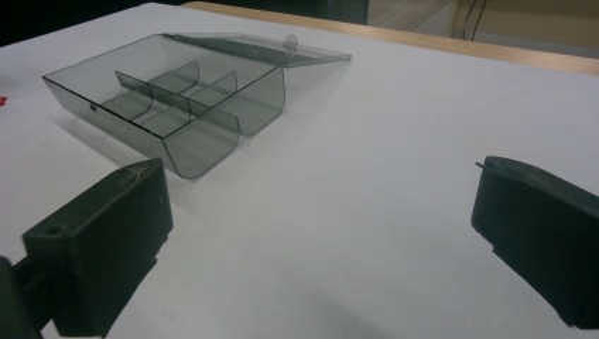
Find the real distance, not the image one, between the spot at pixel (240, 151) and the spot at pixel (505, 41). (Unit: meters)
1.482 m
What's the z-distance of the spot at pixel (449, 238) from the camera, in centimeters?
17.3 cm
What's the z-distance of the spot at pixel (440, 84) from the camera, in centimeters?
30.1 cm
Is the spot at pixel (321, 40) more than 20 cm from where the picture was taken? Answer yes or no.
Yes
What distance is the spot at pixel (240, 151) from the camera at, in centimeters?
24.7 cm
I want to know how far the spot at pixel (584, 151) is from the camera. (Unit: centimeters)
21.5 cm
